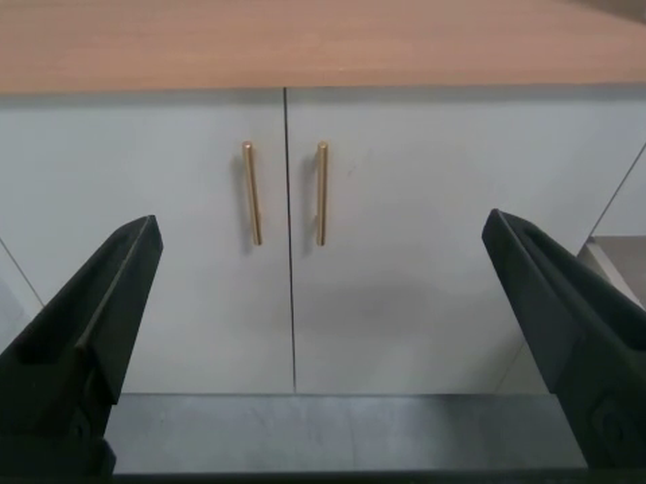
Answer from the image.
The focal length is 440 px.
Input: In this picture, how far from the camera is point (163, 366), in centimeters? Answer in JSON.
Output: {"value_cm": 73.1}
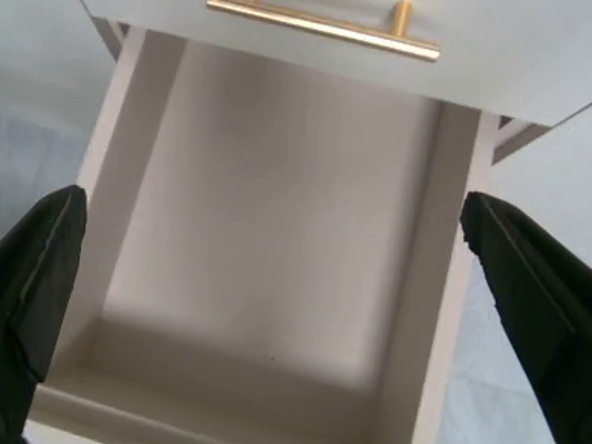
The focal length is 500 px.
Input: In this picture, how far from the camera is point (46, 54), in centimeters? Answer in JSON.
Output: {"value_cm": 46.6}
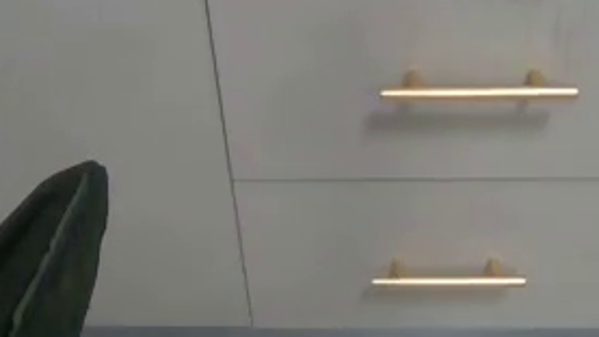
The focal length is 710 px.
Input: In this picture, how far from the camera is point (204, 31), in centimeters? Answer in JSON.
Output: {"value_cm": 54.3}
